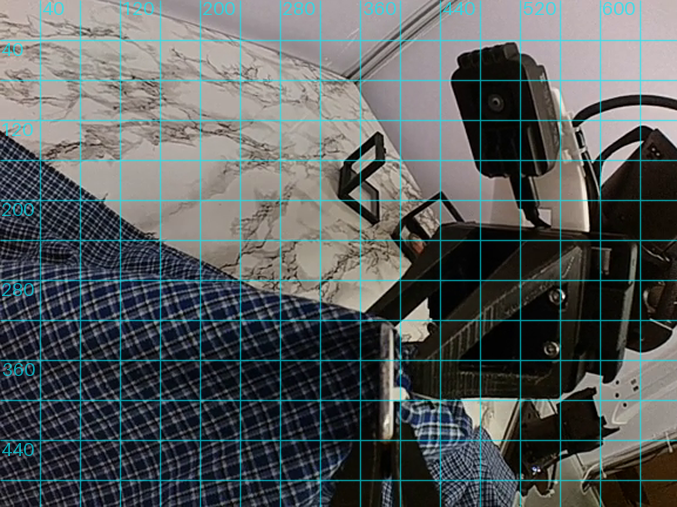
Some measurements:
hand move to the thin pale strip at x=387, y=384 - 0.0cm to the right, 1.8cm up, 0.3cm forward
